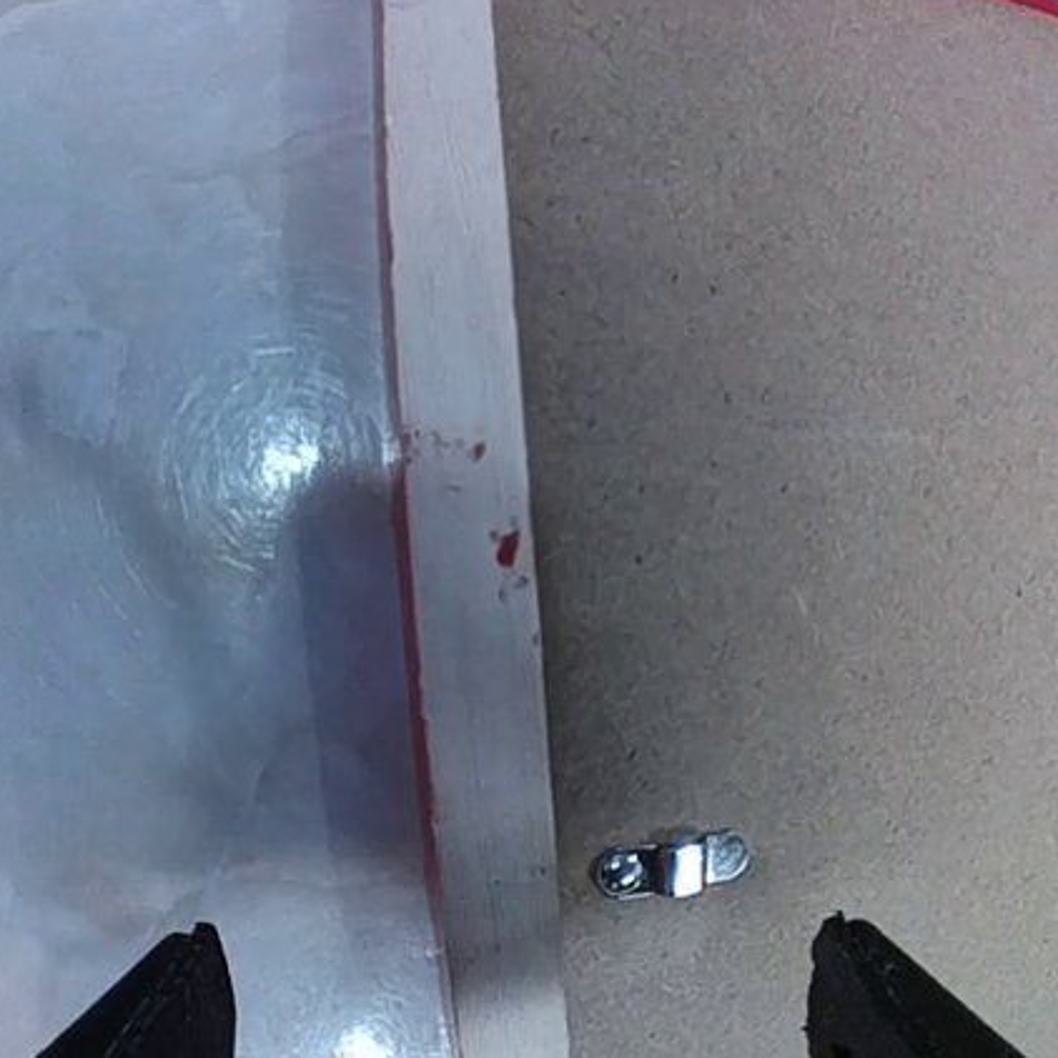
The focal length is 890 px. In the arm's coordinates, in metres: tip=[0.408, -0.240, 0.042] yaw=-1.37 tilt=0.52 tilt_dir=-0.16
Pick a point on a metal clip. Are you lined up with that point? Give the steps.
Metal clip: pixel (690, 863)
Where the gripper would land: (496, 935)
Offset right in the image ≈ 0.030 m
Offset up in the image ≈ 0.004 m
Image right, in the arm's axes = (cos(yaw), sin(yaw)) = (cos(-1.37), sin(-1.37)) = (0.199, -0.980)
Image up, in the arm's axes = (-sin(yaw), cos(yaw)) = (0.980, 0.199)
Move = offset right · image right + offset up · image up = 0.030 · (0.199, -0.980) + 0.004 · (0.980, 0.199) = (0.010, -0.029) m
Target = tip + move = (0.408, -0.240) + (0.010, -0.029) = (0.418, -0.269) m
Distance to move = √(0.010² + (-0.029)²) = 0.031 m
Lined up (within 0.02 m)? 0.031 ≥ 0.02, so no
